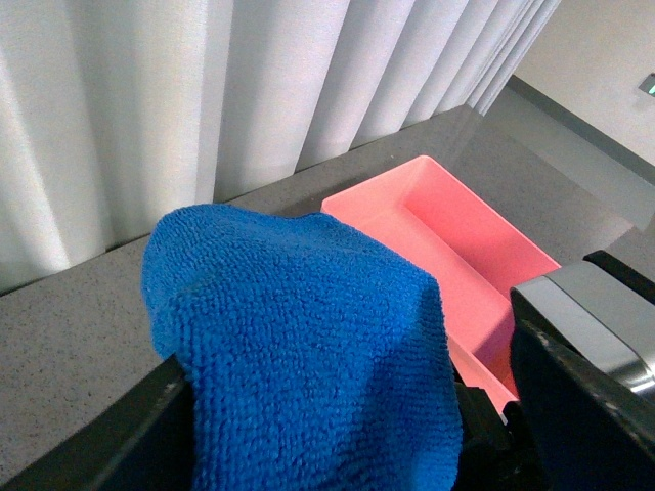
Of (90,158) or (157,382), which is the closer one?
(157,382)

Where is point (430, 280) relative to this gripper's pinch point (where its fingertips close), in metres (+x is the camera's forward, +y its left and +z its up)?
(0.023, -0.023, 0.012)

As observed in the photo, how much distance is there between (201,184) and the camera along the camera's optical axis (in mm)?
509

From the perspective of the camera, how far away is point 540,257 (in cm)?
56.2

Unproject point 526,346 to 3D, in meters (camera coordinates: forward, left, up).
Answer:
(0.096, -0.047, -0.022)

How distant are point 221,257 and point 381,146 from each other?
0.795m

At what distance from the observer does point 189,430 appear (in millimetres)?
78

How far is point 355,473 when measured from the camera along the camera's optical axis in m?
0.087

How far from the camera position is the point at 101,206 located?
46.7 centimetres

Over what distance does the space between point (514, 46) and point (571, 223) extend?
0.471m

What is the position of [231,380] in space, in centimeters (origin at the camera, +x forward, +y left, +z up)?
(7.9, 1.9, -2.5)

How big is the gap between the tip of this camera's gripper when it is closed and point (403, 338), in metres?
0.013

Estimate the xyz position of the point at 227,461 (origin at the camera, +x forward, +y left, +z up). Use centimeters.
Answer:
(7.5, 1.8, -3.9)

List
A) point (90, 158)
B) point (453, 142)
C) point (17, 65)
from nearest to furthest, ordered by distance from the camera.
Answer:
1. point (17, 65)
2. point (90, 158)
3. point (453, 142)

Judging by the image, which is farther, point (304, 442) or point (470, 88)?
point (470, 88)

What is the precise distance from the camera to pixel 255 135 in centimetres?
55.2

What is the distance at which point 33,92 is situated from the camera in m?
0.302

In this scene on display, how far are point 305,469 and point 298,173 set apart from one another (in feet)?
2.129

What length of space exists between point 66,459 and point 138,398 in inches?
0.56

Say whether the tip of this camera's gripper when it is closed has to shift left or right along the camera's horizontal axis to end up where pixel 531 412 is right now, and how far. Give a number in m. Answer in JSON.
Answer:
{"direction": "right", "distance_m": 0.038}

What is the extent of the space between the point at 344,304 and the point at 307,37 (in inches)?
17.68

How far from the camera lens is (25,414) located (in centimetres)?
37.9

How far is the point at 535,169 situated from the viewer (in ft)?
3.280

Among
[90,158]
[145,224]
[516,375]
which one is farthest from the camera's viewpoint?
[145,224]

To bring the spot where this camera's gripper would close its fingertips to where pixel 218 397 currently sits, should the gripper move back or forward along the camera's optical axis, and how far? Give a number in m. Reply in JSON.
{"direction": "back", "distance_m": 0.024}

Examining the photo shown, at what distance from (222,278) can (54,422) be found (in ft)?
1.313

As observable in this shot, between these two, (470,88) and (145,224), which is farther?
(470,88)
